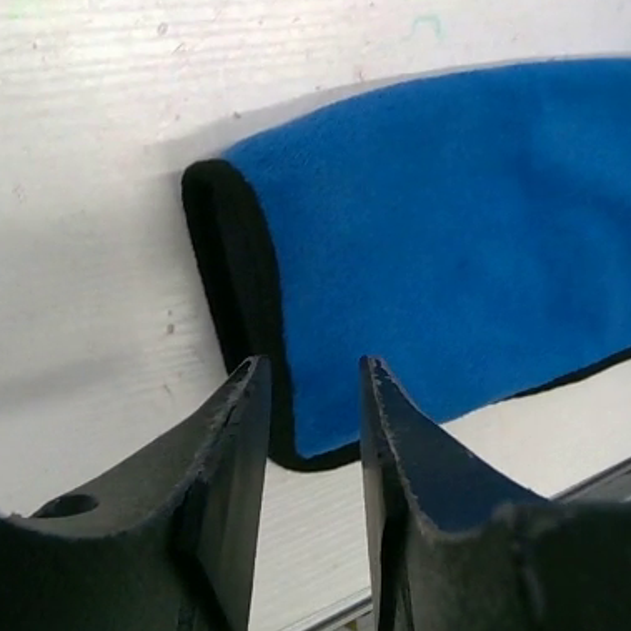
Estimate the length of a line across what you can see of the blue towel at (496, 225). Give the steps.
Real size ≈ 14.2 cm
Endpoints: (453, 73), (543, 389)
Apparent size = √((543 − 453)² + (389 − 73)²) = 329 px
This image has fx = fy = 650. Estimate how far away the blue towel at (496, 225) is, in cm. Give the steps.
Depth = focal length × real size ÷ apparent size = 650 × 14.2 ÷ 329 = 28.1 cm
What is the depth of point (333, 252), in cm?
22.2
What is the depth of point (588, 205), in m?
0.29
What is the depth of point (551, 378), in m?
0.29
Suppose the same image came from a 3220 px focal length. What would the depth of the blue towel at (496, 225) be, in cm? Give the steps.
Depth = focal length × real size ÷ apparent size = 3220 × 14.2 ÷ 329 = 139.0 cm
